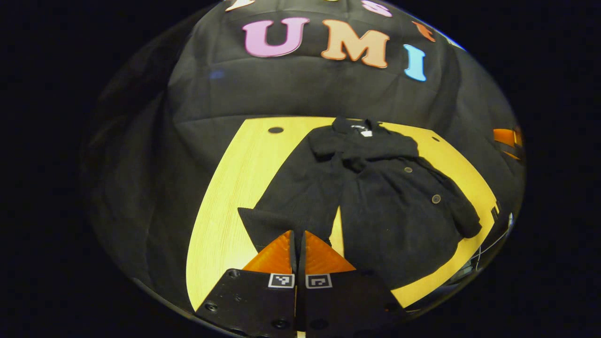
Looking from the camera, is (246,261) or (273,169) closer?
(246,261)

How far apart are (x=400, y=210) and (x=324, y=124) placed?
415mm

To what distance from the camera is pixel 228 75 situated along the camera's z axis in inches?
19.47

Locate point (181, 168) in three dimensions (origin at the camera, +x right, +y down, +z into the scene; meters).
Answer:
(-0.587, -0.015, 0.562)

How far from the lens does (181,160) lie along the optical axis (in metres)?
0.57

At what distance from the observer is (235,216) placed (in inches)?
8.33

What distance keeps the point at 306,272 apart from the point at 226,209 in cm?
19.5

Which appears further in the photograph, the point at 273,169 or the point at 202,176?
the point at 202,176

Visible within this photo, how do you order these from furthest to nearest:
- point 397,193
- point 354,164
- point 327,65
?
point 327,65 → point 354,164 → point 397,193

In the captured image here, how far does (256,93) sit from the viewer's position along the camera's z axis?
1.891 feet

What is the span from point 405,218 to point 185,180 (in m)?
0.84

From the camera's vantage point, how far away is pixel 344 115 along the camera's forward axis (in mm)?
643

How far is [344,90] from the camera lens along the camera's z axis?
564mm

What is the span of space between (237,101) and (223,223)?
62.8 cm

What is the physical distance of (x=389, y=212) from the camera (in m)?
0.22

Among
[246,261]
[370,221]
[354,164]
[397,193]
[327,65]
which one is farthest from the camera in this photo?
[327,65]

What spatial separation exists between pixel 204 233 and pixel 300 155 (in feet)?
0.86

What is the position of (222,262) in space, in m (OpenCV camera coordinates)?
(-0.106, 0.142, 0.146)

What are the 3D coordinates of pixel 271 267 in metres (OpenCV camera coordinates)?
(-0.019, 0.072, 0.077)

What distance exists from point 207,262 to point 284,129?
45.3 cm

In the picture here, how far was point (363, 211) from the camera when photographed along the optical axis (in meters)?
0.23

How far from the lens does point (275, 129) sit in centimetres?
46.6

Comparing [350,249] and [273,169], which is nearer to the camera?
[350,249]
